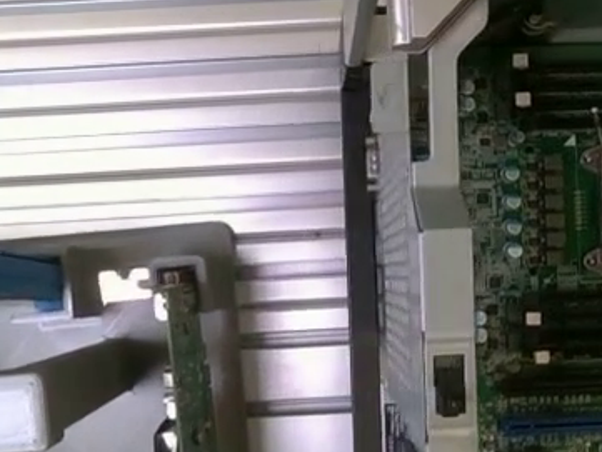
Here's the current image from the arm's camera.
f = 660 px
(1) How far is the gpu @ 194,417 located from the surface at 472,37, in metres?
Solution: Just about 0.212 metres.
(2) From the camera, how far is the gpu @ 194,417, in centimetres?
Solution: 31.7 centimetres from the camera.
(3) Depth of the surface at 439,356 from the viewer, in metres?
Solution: Roughly 0.205 metres from the viewpoint.
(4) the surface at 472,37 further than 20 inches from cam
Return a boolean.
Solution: False
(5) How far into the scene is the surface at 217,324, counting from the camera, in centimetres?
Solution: It's about 37.3 centimetres away.
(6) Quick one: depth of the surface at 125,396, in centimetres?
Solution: About 36.9 centimetres from the camera.
